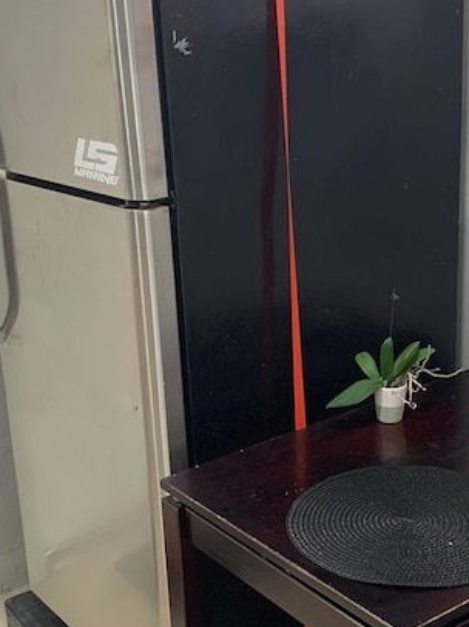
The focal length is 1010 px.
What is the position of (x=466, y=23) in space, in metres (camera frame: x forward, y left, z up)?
(2.00, -0.46, 0.57)

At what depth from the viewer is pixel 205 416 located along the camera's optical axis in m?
1.74

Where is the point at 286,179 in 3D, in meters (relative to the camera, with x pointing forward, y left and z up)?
(1.73, -0.09, 0.23)

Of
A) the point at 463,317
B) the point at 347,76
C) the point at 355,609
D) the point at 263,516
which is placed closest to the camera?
the point at 355,609

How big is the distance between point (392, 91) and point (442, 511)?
2.60 feet

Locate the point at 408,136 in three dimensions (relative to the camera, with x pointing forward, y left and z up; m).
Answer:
(1.88, -0.32, 0.33)

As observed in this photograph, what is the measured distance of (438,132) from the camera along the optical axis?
193 centimetres

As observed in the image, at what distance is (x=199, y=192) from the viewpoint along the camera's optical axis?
164cm

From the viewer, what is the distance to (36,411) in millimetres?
2171

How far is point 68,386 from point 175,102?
0.66 metres

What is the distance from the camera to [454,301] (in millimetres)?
2067

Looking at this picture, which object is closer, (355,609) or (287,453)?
(355,609)

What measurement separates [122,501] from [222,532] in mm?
454

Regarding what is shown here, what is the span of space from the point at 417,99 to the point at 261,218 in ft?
1.34

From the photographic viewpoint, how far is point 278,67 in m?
1.68

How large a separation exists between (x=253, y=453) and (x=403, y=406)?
29 cm

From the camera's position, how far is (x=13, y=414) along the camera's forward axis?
7.58 ft

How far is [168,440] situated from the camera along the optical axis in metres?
1.73

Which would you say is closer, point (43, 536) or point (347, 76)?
point (347, 76)

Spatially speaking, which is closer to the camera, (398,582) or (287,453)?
(398,582)

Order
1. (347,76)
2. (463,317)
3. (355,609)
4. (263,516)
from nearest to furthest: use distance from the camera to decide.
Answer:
(355,609), (263,516), (347,76), (463,317)

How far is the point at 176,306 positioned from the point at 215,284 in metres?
0.08

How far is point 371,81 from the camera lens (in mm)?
1803
